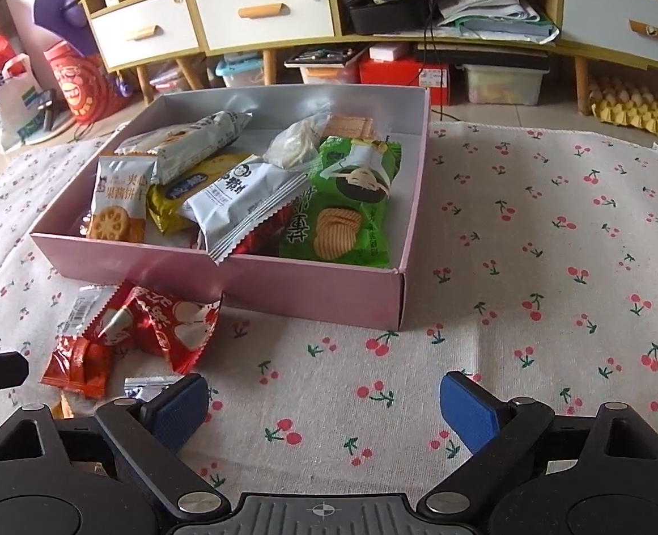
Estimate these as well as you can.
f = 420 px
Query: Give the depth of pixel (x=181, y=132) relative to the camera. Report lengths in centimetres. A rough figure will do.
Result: 30 centimetres
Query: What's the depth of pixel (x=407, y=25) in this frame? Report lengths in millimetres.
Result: 863 millimetres
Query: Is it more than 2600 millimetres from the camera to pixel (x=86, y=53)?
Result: Nope
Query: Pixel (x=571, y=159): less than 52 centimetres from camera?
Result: Yep
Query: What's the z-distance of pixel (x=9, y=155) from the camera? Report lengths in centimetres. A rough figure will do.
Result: 141 centimetres
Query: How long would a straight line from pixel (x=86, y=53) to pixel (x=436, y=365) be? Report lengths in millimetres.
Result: 1492 millimetres
